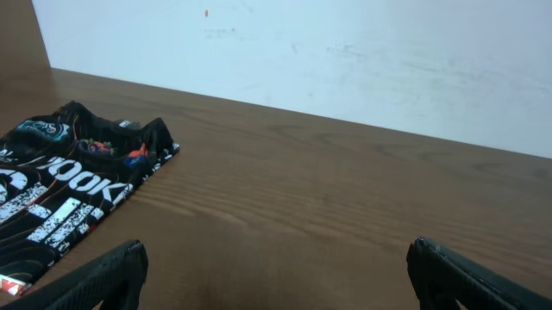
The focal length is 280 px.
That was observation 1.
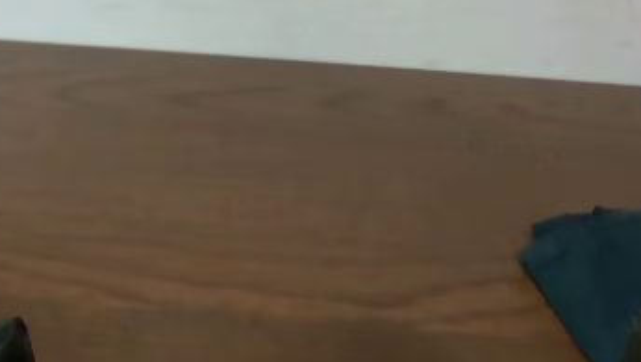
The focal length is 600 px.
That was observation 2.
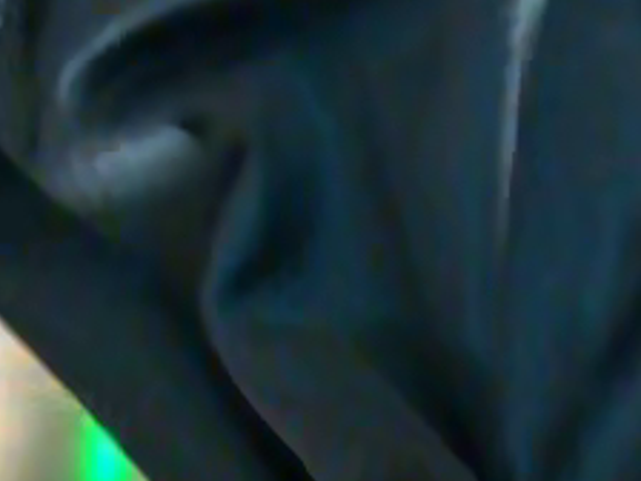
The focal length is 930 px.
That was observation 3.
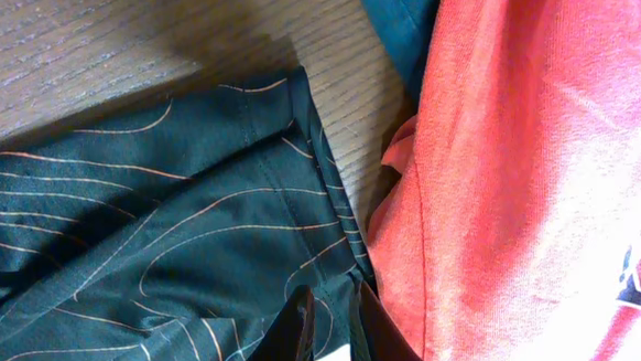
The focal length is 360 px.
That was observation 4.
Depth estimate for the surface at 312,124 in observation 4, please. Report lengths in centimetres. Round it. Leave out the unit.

15

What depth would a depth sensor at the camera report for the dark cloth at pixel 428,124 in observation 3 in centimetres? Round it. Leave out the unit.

13

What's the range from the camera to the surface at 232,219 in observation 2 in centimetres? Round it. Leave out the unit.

39

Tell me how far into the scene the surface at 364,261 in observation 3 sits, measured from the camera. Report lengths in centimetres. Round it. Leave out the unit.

13

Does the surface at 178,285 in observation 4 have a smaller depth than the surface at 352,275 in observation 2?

Yes

